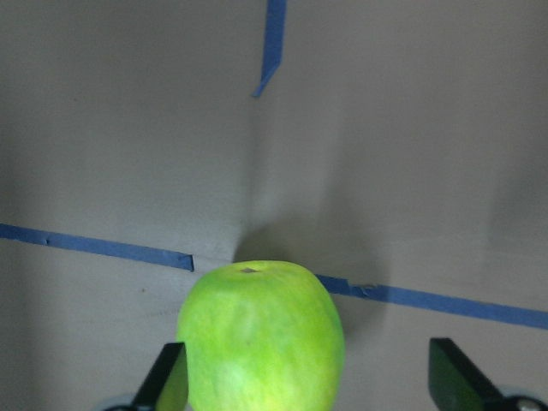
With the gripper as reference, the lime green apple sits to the left.
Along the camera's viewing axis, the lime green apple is 17.2 centimeters out.
